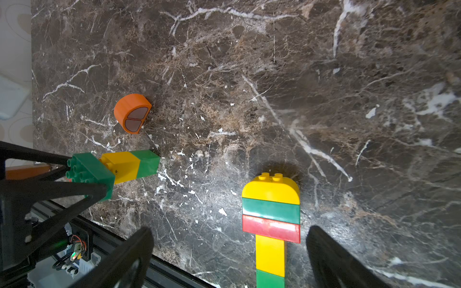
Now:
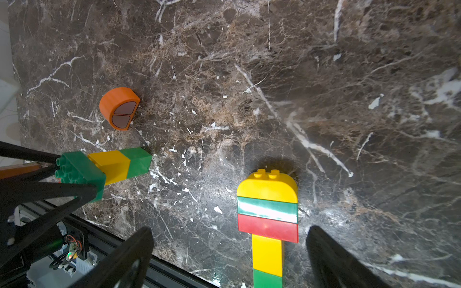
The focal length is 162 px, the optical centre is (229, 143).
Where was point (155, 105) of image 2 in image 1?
[165, 111]
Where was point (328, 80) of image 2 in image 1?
[328, 91]
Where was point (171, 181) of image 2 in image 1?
[178, 183]
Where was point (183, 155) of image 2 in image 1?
[190, 159]
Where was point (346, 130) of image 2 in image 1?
[345, 137]
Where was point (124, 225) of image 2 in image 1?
[129, 226]
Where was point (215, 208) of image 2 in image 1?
[220, 210]
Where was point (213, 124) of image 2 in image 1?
[220, 130]
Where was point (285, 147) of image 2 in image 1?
[288, 152]
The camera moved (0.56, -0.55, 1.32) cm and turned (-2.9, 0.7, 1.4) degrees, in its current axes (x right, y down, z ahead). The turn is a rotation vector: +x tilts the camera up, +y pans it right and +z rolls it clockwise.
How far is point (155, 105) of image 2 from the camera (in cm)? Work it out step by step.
Match in image 1: (165, 111)
Lens distortion: small
With the camera's turn undone = (165, 111) rotated by (2.9, -0.7, -1.4) degrees = (161, 104)
Disparity in x = 161 − 155 = 6 px, too small to triangulate
Depth ≈ 26.2 cm
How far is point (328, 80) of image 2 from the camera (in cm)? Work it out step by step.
Match in image 1: (328, 91)
Lens distortion: small
With the camera's turn undone = (328, 91) rotated by (2.9, -0.7, -1.4) degrees = (326, 80)
Disparity in x = 326 − 328 = -2 px, too small to triangulate
Depth ≈ 16.5 cm
